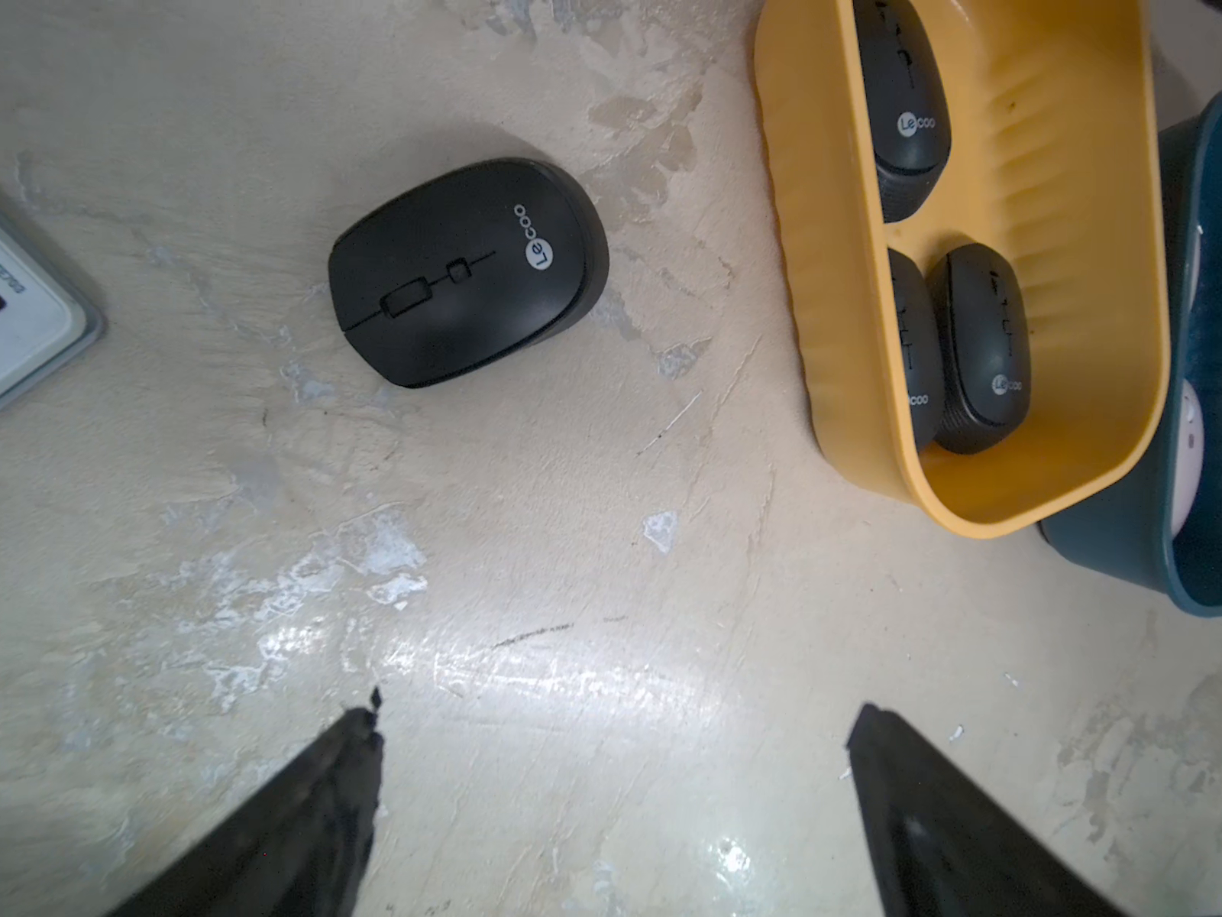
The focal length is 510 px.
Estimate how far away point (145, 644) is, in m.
0.16
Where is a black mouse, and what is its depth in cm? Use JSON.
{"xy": [974, 284], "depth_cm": 24.8}
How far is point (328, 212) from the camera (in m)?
0.18
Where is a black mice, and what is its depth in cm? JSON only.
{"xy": [470, 269], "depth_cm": 16.6}
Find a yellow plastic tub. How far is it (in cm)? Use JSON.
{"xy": [1045, 189], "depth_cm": 25.1}
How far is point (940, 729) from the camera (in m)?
0.29
